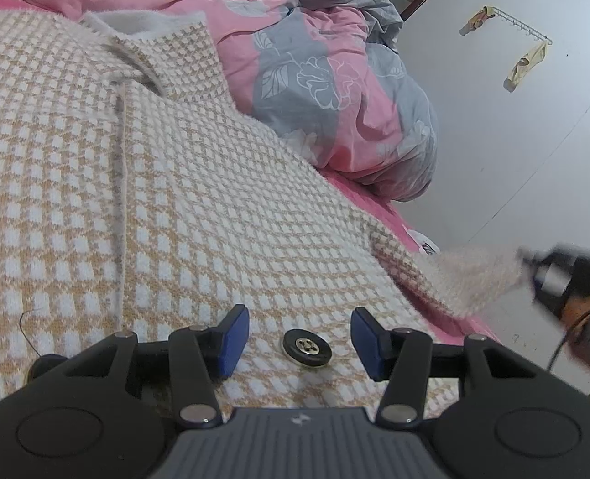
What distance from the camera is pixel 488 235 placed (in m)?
1.32

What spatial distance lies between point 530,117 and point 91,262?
1.73 metres

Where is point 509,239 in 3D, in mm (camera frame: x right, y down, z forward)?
(929, 3, 1264)

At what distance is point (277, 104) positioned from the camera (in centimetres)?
42.7

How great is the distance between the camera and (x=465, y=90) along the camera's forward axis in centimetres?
144.6

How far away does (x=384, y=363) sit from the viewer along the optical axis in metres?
0.10

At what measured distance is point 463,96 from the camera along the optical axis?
1451 millimetres

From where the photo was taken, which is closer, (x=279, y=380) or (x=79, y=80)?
(x=279, y=380)

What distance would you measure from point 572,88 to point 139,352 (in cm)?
186.9

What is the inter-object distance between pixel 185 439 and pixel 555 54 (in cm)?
198.1

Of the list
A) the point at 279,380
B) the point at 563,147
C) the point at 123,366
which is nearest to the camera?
the point at 123,366

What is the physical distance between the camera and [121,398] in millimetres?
60

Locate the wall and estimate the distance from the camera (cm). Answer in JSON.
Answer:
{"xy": [524, 128], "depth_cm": 125.1}

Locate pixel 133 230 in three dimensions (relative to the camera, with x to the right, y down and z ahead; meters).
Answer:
(-0.070, -0.004, 0.135)

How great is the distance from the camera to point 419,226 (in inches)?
59.33

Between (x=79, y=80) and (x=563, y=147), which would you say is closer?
(x=79, y=80)

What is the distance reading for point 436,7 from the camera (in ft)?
5.20

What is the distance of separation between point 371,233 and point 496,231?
1.24 m
